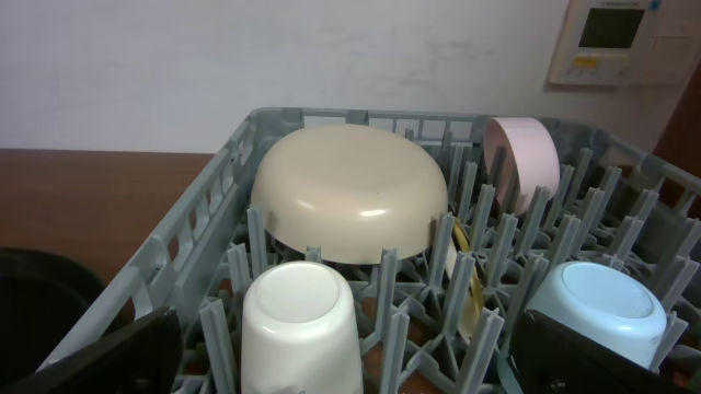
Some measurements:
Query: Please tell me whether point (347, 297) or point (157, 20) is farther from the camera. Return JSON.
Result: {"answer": "point (157, 20)"}
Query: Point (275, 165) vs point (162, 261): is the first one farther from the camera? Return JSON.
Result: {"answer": true}
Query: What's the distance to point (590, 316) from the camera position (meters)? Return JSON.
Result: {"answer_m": 0.184}
